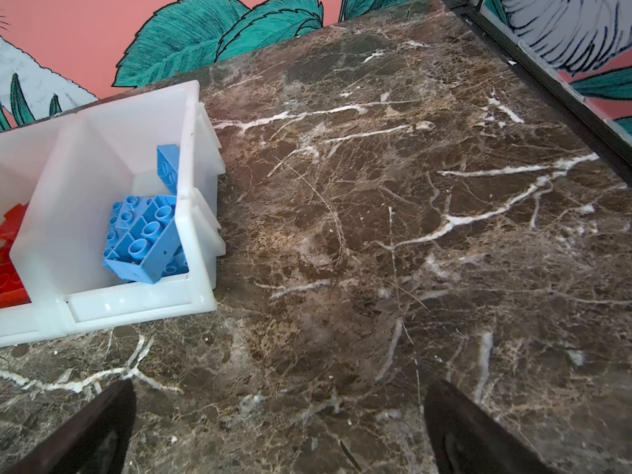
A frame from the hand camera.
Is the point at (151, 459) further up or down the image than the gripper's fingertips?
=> Down
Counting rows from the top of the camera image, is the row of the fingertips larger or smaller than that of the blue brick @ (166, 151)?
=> Larger
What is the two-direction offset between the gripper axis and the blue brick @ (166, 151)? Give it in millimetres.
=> 105 mm to the left and 23 mm up
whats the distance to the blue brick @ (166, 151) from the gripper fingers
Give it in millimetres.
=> Roughly 251 mm
